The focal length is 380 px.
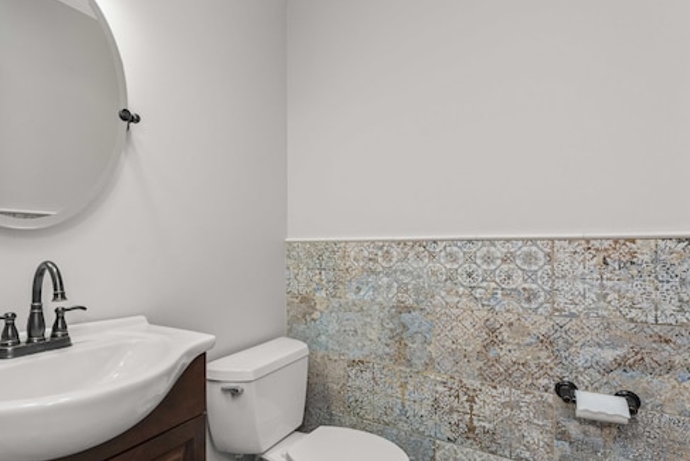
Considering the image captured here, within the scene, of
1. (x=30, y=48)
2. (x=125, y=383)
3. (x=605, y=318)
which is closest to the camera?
(x=125, y=383)

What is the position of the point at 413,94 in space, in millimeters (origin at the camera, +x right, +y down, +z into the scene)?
(277, -573, 1674)

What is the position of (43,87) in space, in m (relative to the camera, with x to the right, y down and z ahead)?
(-0.85, -0.40, 1.00)

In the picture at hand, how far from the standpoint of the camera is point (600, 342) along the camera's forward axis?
1328 mm

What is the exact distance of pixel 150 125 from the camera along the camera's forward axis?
4.12 feet

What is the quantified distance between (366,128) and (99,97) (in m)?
1.06

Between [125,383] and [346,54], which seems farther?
[346,54]

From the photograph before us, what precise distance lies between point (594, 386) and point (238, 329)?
4.22ft

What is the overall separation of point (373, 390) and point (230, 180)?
1090 mm

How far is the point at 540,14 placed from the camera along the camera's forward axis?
1478 millimetres

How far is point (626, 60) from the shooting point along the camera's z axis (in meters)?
1.35

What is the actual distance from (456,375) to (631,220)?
781 mm

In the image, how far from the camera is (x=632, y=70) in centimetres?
135

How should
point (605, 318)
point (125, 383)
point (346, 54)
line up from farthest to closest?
point (346, 54), point (605, 318), point (125, 383)

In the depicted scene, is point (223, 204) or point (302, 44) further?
point (302, 44)

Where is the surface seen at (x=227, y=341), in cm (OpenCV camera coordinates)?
(-49, 46, 151)

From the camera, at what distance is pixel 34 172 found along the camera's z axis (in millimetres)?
967

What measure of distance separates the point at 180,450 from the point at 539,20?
1789 mm

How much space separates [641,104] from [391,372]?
1.27 metres

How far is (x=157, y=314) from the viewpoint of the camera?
124cm

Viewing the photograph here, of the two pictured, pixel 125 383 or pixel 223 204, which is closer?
pixel 125 383

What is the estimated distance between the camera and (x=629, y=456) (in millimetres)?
1275

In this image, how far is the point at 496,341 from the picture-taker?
1.45 m
